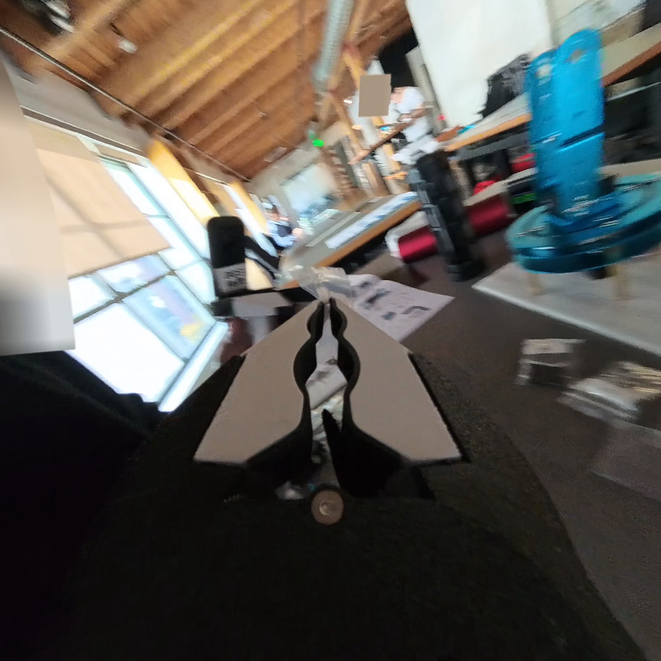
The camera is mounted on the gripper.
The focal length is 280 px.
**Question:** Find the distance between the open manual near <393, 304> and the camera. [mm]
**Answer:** About 489 mm.

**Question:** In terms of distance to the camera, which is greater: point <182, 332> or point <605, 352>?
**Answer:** Point <182, 332>.

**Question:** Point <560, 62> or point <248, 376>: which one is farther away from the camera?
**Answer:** Point <560, 62>.

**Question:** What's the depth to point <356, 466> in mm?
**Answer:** About 254 mm.

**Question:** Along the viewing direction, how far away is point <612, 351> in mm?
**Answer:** About 221 mm.

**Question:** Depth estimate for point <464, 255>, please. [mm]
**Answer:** About 408 mm.

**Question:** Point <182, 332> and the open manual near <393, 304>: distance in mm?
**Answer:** About 3327 mm.

